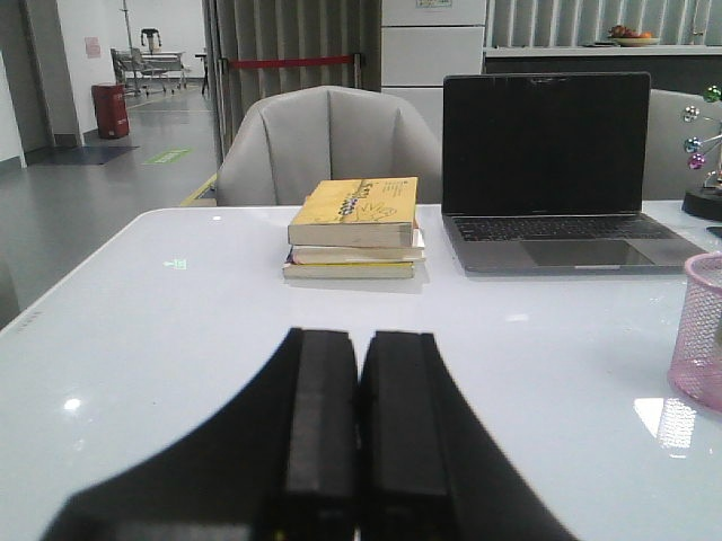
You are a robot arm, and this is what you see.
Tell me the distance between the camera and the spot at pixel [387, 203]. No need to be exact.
The camera is 0.70 m from the spot at pixel [387, 203].
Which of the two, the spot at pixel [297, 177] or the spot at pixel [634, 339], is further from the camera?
I think the spot at pixel [297, 177].
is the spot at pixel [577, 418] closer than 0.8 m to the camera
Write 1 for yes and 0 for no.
1
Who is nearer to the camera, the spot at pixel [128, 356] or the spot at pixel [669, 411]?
The spot at pixel [669, 411] is the nearer one.
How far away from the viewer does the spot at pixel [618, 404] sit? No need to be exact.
Maybe 0.42 m.
